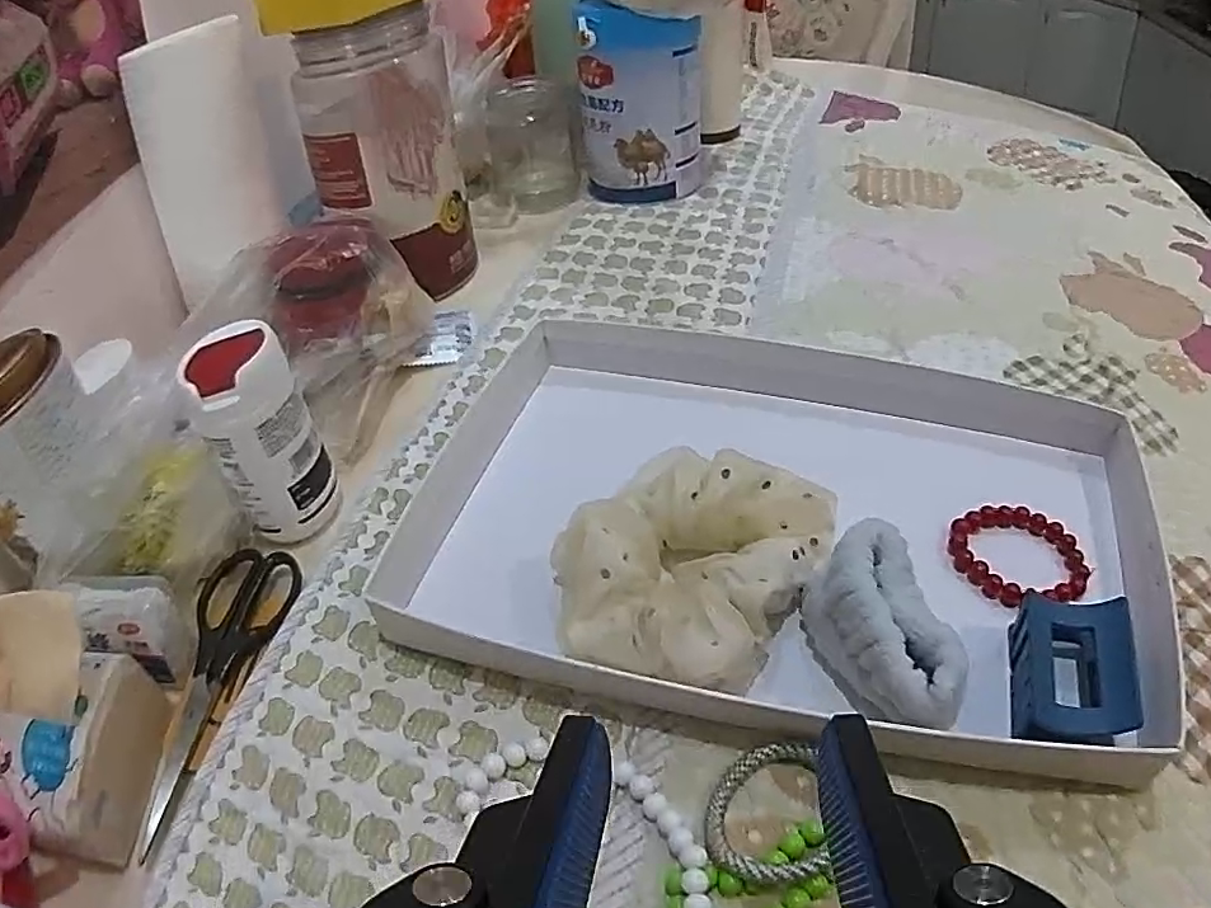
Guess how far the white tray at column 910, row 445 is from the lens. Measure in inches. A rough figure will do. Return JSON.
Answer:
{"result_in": 16}
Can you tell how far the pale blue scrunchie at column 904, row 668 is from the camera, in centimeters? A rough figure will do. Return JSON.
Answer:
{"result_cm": 27}
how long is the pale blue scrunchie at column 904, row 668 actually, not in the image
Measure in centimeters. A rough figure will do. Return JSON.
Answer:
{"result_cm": 8}
